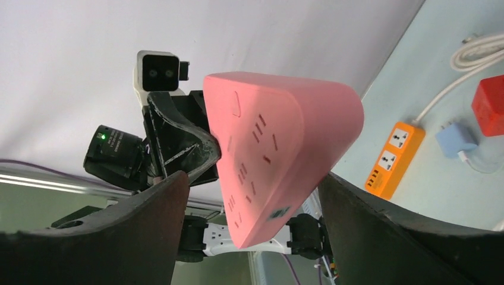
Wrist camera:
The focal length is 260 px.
Prompt: Taking the red cube socket as zero, is the gripper's sideways error toward the camera's right or left? Return JSON.
Response: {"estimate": "left"}

Prompt: If a hand at the photo's centre retreats from the red cube socket, does it go left or right? Return JSON.
Response: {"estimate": "left"}

